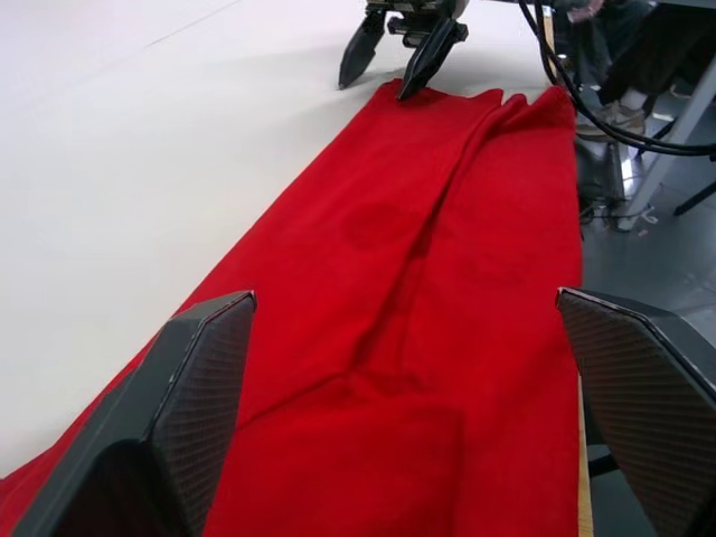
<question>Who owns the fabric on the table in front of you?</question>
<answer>The photo can't tell me that.</answer>
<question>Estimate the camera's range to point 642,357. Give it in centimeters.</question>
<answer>7.2</answer>
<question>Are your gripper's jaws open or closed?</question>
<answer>The jaws in the foreground are spread wide open.</answer>
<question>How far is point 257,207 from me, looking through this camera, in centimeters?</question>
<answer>23.1</answer>
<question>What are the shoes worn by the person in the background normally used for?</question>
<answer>Shoes are normally worn to protect the feet while walking.</answer>
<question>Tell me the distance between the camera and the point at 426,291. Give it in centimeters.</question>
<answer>19.3</answer>
